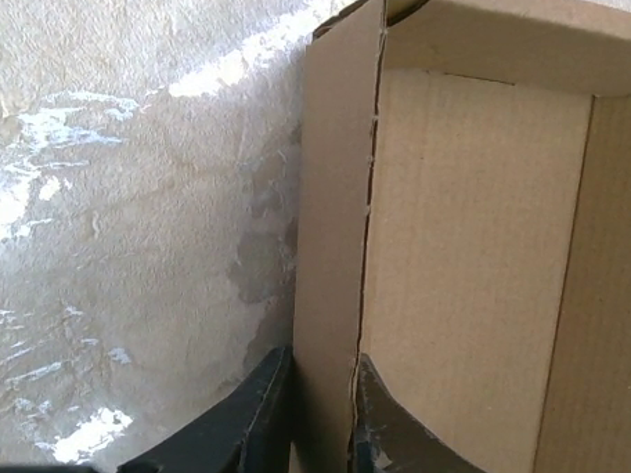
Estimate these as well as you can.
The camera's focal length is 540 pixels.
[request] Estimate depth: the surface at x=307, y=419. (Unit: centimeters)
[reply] 11.9 centimeters or so.
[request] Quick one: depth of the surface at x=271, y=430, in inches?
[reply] 3.6 inches.
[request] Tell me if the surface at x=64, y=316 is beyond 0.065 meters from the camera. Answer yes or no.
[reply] yes
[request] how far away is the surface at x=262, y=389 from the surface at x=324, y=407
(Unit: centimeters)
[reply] That's roughly 1.4 centimeters.
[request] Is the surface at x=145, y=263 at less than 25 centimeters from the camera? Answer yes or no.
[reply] yes
